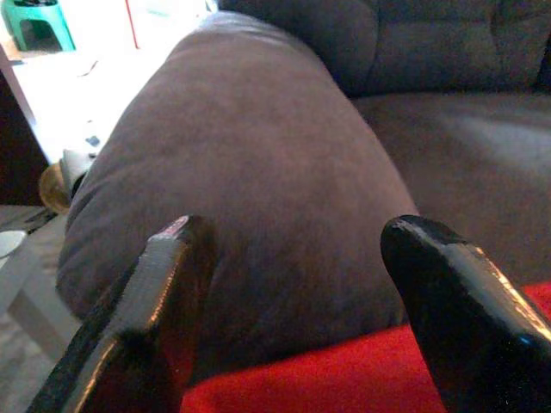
Is the distance from the camera to the spot at (516, 27) greater than the distance to the sofa armrest seen at (257, 173)? Reply YES or NO. -> YES
Is the distance from the camera to the spot at (22, 285) greater than the distance to the spot at (287, 354)? Reply YES or NO. -> YES
Is the distance from the camera to the spot at (254, 210) greater than the distance to the spot at (529, 142)? Reply YES or NO. -> NO
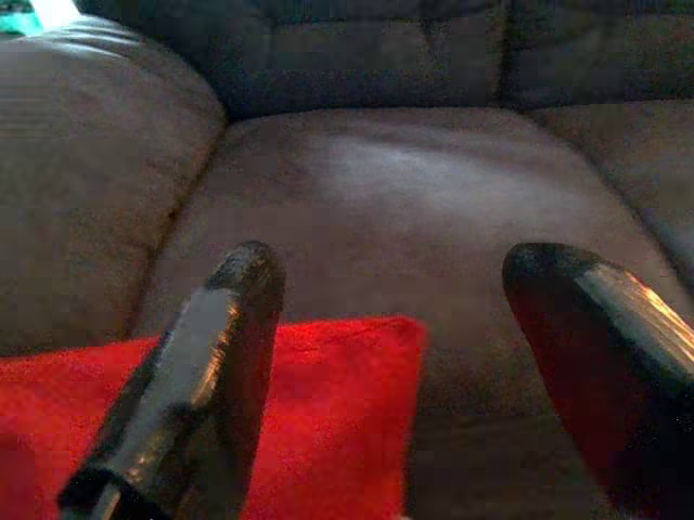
Is the distance from the camera to the spot at (254, 226) greater than the distance to the spot at (562, 259)? Reply YES or NO. -> YES
Is the distance from the camera to the spot at (240, 135) greater than the distance to the brown seat cushion seen at (411, 205)? Reply YES or NO. -> YES
Is the distance from the camera to the spot at (95, 385) greater than the distance to the spot at (563, 290)? Reply YES or NO. -> YES
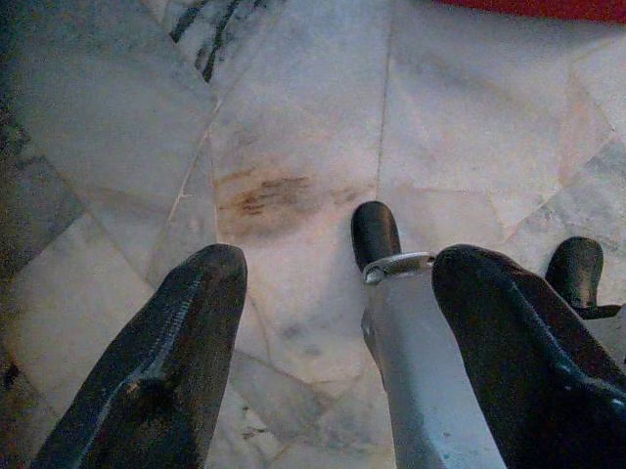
Is the distance from the camera to the spot at (607, 44) greater than the distance to the spot at (32, 334)? Reply YES or NO. -> NO
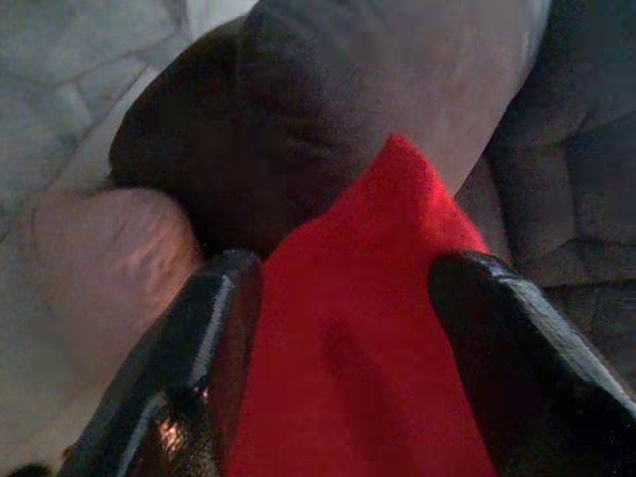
Is the distance from the camera to the spot at (548, 143) greater than the distance to the spot at (589, 308)? Reply YES or NO. -> NO
